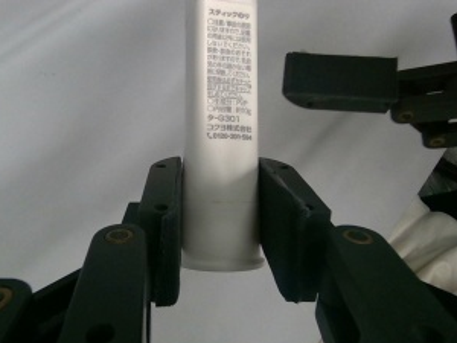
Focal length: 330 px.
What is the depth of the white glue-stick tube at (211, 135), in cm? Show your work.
Real span ≈ 2.1 cm
Edges: (186, 135), (256, 135)
Span in the image = 256 − 186 = 70 px
Distance from the camera = focal length × real span ÷ span in the image = 330 × 2.1 ÷ 70 = 9.9 cm
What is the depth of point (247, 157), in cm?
9.9
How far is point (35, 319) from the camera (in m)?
0.062
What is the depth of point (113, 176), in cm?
16.5
